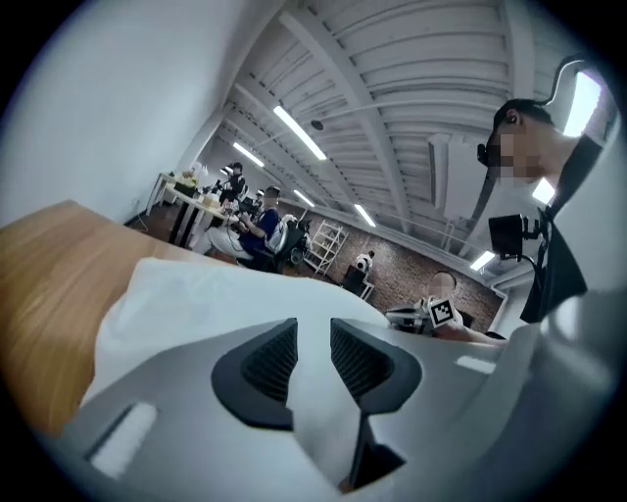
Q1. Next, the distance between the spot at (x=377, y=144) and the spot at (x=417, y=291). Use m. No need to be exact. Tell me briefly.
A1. It's about 4.1 metres.

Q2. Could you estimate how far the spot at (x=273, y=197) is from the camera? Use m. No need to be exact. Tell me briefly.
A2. Roughly 1.7 metres.

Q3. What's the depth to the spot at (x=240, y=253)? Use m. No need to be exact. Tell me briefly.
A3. Approximately 1.6 metres.

